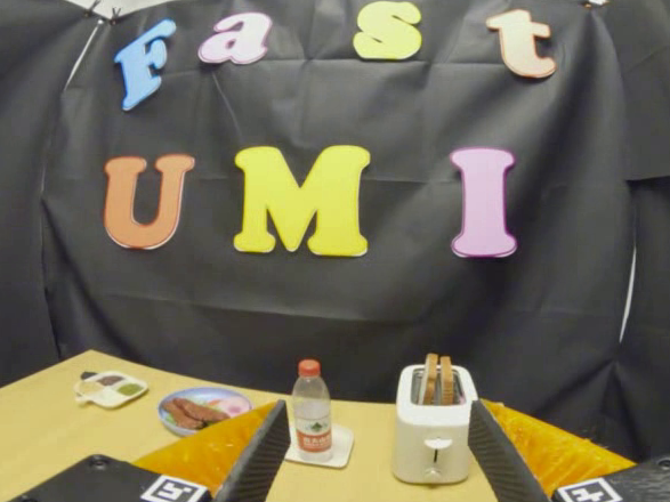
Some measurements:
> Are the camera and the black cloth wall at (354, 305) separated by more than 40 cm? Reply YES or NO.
YES
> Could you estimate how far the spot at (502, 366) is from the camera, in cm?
Roughly 83.0 cm
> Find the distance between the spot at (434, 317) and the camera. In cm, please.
Roughly 85.4 cm
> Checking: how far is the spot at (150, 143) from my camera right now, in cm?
Roughly 95.3 cm
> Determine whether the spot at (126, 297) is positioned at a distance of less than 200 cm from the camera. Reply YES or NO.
YES
